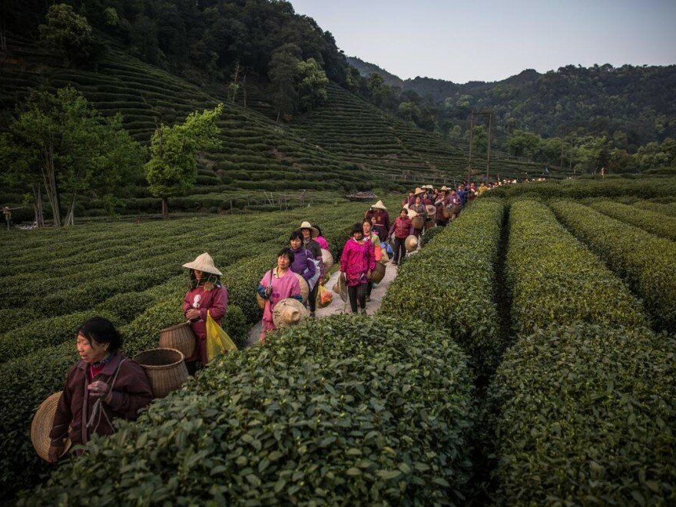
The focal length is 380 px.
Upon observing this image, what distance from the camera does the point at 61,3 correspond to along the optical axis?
188ft

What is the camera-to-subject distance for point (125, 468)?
2155 mm

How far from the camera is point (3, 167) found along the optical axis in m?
23.6

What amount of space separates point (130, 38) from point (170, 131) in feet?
188

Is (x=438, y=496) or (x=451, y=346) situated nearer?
(x=438, y=496)

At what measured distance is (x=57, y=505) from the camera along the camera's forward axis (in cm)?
208

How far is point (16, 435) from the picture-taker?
4276 mm

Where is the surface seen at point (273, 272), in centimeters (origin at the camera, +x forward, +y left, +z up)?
(618, 104, -30)

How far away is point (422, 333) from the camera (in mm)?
4584

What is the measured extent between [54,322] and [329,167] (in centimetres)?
4589

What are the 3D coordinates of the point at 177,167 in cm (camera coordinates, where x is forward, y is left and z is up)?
(2631, 1087, 583)

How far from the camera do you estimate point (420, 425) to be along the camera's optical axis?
3018mm

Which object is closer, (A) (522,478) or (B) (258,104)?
(A) (522,478)

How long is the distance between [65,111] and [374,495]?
26765 millimetres

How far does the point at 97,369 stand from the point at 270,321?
2.79 metres

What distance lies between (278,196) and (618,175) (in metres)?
40.8

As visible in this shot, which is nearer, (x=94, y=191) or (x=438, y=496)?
(x=438, y=496)

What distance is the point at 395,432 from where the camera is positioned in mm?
2843

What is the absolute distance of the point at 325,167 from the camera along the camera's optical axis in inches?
2001

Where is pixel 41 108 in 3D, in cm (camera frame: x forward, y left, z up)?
(2094, 1588, 776)

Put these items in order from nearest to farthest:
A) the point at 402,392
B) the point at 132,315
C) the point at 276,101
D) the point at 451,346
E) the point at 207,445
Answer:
the point at 207,445 → the point at 402,392 → the point at 451,346 → the point at 132,315 → the point at 276,101

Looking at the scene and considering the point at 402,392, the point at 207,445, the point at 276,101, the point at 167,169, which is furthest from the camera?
the point at 276,101

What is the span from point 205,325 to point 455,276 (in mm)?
4147
